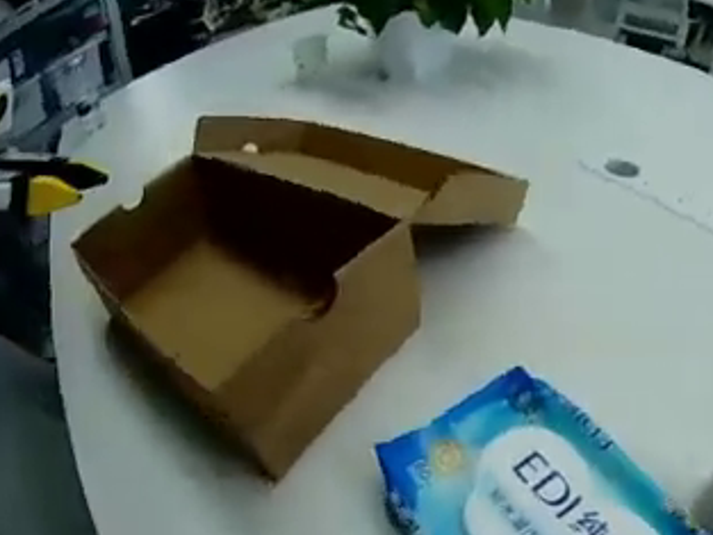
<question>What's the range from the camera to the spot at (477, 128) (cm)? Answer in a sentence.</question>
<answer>The spot at (477, 128) has a depth from the camera of 60.1 cm.</answer>
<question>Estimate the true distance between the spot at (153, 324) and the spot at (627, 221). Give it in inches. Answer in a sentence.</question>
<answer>The actual distance between the spot at (153, 324) and the spot at (627, 221) is close to 17.7 in.</answer>
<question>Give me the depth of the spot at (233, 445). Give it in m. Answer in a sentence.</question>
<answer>The depth of the spot at (233, 445) is 0.305 m.</answer>
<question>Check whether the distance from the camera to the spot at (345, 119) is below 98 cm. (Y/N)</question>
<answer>Y</answer>
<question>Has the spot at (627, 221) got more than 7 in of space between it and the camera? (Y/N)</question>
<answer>Y</answer>
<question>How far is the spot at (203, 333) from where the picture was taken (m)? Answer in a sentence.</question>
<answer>The spot at (203, 333) lies at roughly 0.390 m from the camera.</answer>
